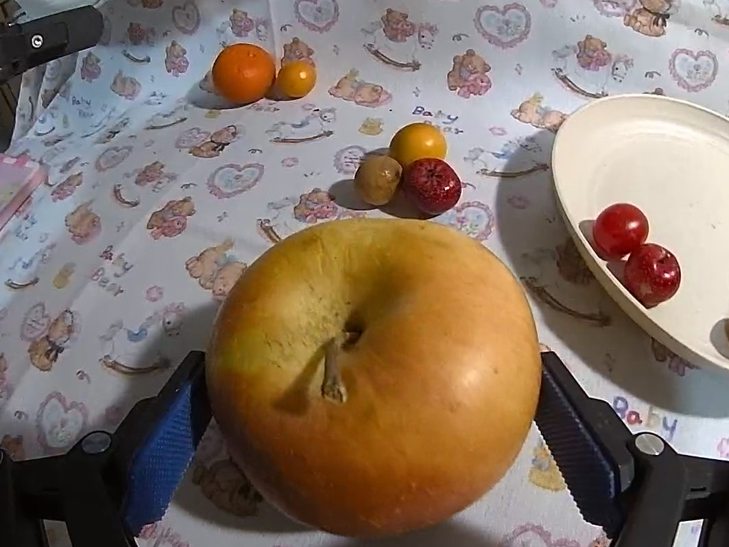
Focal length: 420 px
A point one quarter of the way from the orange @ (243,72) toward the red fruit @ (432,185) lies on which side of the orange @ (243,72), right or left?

Right.

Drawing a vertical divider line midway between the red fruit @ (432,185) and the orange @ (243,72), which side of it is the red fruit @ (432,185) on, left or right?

Right.

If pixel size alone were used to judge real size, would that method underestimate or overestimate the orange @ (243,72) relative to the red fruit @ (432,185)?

Underestimate.

